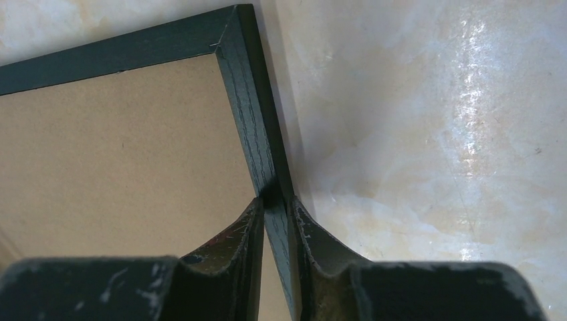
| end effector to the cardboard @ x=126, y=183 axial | 38 millimetres |
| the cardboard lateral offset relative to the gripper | 106 millimetres to the left |
